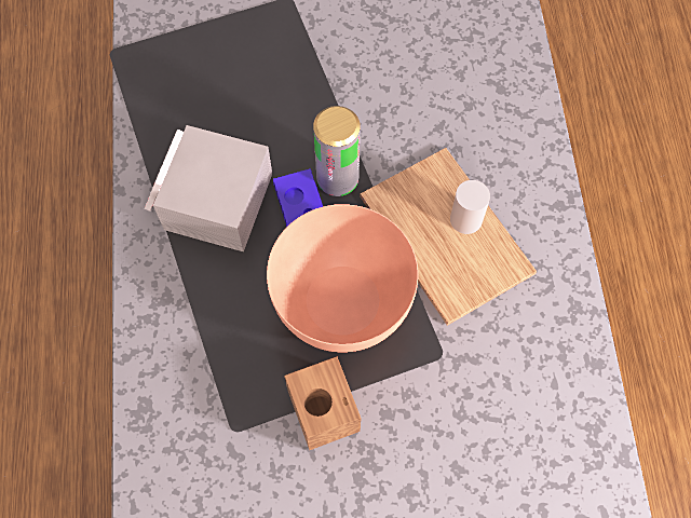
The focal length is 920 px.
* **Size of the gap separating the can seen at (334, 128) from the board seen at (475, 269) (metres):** 0.011 m
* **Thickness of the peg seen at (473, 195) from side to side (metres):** 0.040 m
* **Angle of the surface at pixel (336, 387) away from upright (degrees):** 90 degrees
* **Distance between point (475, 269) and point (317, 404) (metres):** 0.254 m
